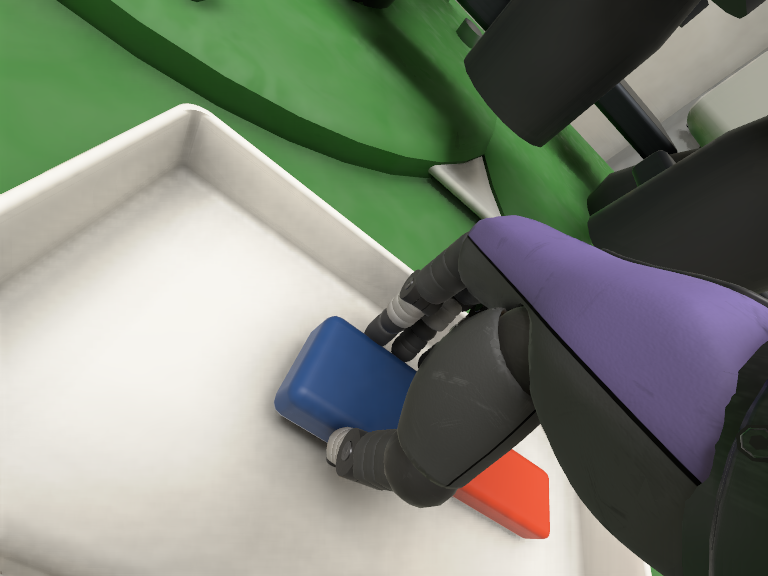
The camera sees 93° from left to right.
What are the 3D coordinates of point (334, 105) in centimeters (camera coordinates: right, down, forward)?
(-3.8, -14.1, 27.9)

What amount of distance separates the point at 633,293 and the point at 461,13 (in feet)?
3.220

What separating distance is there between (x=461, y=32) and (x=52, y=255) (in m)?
0.630

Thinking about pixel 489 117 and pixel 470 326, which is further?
pixel 489 117

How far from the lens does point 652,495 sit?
4.9 centimetres

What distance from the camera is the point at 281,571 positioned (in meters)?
0.149

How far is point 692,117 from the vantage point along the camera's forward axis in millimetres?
474

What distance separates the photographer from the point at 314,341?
16.7 cm

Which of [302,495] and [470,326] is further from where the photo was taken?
[302,495]

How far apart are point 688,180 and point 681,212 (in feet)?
0.076

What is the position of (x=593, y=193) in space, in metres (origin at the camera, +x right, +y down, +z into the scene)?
(0.321, -0.145, 0.555)

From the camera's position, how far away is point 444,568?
18.9 cm

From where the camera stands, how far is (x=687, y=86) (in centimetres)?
264.2

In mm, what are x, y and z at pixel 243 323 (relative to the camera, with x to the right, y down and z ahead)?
(-73, 18, 188)

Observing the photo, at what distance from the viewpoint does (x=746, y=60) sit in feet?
8.072

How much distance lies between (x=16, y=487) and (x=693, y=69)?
3742 millimetres

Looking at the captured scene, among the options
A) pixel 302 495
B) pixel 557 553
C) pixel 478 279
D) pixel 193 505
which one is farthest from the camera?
pixel 557 553

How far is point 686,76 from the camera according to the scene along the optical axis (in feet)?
8.549

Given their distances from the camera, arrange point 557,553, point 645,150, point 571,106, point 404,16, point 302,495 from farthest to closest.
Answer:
1. point 645,150
2. point 404,16
3. point 571,106
4. point 557,553
5. point 302,495

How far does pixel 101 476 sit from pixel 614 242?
0.329 m

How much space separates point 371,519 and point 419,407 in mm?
124

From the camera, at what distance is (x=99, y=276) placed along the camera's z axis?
0.160m

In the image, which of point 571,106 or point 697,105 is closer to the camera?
point 571,106
